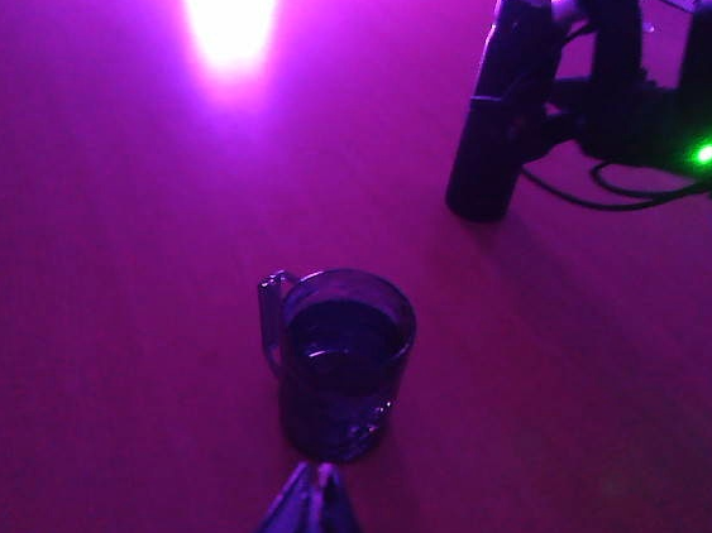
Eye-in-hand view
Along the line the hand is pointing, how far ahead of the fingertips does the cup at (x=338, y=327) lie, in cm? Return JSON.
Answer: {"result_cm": 21.7}
